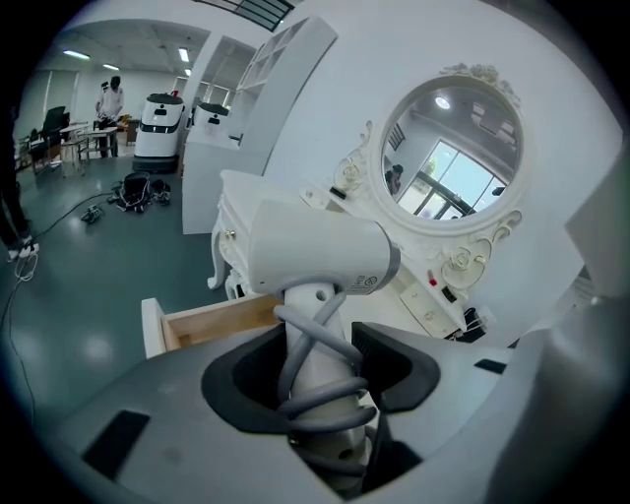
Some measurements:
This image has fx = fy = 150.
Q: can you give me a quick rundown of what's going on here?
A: a gripper is holding a pale hair dryer in front of a white vanity with an ornate mirror and an open drawer. behind it is a big room with a greenish floor, some cables, white machines, and people near a table.
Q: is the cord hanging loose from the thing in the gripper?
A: no, it's wound around the handle.
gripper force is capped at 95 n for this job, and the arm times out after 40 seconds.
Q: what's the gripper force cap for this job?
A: the gripper force is capped at 95 n.
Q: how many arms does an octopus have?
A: eight arms
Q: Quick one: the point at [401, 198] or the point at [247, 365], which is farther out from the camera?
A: The point at [401, 198].
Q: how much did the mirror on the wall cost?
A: can't tell from a photo
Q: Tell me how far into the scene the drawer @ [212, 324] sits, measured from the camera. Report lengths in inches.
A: Approx. 8.1 in.
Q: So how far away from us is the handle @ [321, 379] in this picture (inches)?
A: Approx. 2.9 in.
